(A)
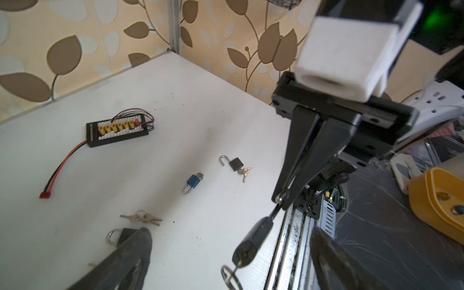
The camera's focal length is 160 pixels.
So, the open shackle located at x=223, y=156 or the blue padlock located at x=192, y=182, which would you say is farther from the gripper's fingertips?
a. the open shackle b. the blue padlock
a
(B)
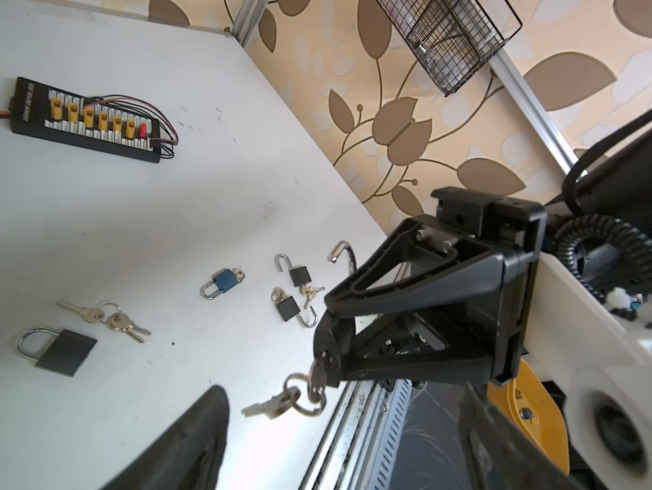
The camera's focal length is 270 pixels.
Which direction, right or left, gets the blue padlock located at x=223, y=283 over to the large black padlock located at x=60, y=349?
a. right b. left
b
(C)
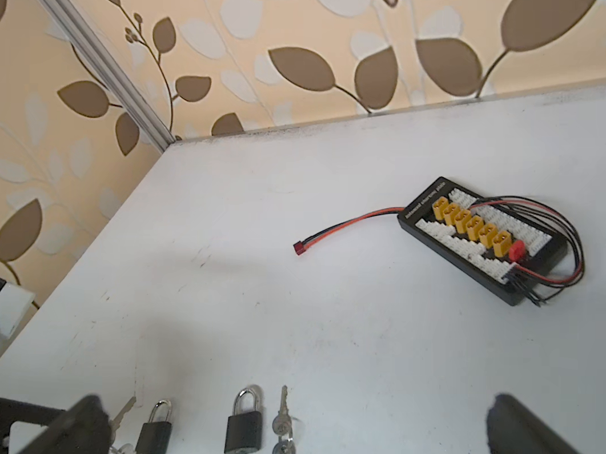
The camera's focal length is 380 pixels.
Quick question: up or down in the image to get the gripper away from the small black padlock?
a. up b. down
a
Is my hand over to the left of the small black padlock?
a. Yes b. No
b
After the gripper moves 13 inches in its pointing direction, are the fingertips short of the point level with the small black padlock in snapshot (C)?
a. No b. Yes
a
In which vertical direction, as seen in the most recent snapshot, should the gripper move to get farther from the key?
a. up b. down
a
